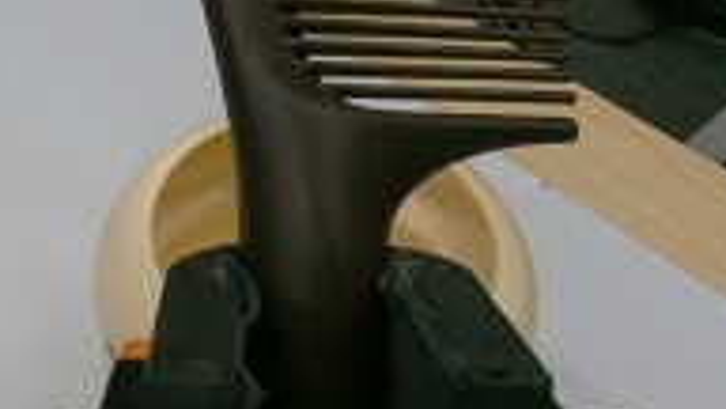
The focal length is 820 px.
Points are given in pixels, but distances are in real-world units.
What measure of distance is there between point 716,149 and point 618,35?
343 mm

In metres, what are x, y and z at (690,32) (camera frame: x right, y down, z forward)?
(0.611, -0.323, 1.695)

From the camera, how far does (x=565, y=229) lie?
1.110ft

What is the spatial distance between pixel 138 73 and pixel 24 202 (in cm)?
8.8

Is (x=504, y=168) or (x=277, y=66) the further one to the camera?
(x=504, y=168)

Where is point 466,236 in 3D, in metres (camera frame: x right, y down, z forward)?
(0.024, 0.008, 0.205)

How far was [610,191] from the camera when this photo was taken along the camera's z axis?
1.267ft

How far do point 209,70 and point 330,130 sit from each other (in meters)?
0.300

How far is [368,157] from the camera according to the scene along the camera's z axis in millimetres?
83

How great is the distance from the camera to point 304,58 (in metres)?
0.084

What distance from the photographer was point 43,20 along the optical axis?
0.375 meters

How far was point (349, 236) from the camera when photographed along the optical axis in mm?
83

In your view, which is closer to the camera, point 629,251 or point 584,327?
point 584,327

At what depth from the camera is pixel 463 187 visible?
20.5 cm

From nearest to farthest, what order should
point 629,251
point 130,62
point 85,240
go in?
point 85,240
point 629,251
point 130,62

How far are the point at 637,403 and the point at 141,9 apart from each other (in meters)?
0.276

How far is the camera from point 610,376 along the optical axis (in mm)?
292

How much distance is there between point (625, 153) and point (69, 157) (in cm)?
25.2

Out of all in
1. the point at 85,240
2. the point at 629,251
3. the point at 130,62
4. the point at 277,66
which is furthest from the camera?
the point at 130,62

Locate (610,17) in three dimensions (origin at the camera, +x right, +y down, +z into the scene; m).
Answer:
(0.465, -0.356, 1.693)

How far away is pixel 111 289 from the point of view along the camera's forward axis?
0.563 ft

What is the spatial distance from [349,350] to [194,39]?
12.75 inches
